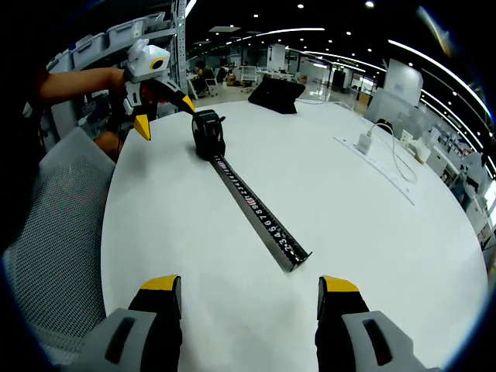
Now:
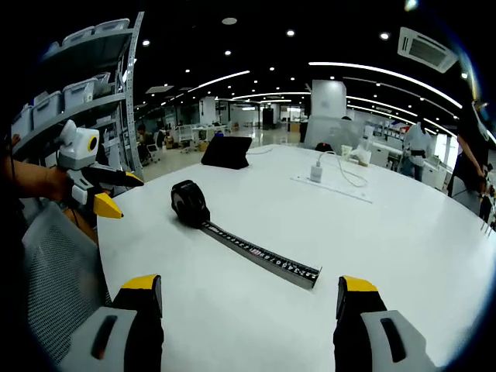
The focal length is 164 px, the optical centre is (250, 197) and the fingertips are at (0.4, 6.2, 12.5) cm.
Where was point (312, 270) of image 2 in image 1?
[301, 250]
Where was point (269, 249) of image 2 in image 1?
[266, 204]
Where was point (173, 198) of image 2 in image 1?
[193, 125]
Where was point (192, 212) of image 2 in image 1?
[204, 142]
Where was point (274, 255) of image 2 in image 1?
[268, 212]
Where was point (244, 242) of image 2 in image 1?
[245, 186]
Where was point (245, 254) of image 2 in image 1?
[239, 200]
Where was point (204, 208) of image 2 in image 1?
[221, 141]
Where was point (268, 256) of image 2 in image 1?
[261, 210]
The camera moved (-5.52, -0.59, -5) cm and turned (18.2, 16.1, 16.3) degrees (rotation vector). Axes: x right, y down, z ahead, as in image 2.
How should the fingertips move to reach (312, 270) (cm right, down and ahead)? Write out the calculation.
Same point in image 1: (301, 250)
Lens distortion: too large to triangulate
Estimated depth ~ 20.1 cm
Right of the camera ~ 8.7 cm
Down from the camera ~ 10.1 cm
From the fingertips = (right, down, depth) - fingertips = (8.7, 10.1, 20.1) - (0.4, 6.2, 12.5) = (8.3, 3.9, 7.6) cm
Between the fingers? no
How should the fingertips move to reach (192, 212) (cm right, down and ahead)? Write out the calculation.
Same point in image 1: (204, 142)
Lens distortion: small
Corrected for the turn = (204, 142) rotated by (-18.2, -16.1, -16.3) degrees = (144, 215)
Parallax in x = 144 - 192 = -48 px
Pixels from centre = 144 - 250 = -106 px
Depth = (focal length * move right - pixels from centre * move ahead) / parallax = (164 * (-5.52) - (-106) * (-5)) / (-48) = (-905.28 - 530) / (-48) = -1435.28 / (-48) = 29.9 cm
Right of the camera ~ -11.1 cm
Down from the camera ~ 2.9 cm
From the fingertips = (right, down, depth) - fingertips = (-11.1, 2.9, 29.9) - (0.4, 6.2, 12.5) = (-11.5, -3.3, 17.4) cm
Between the fingers? no
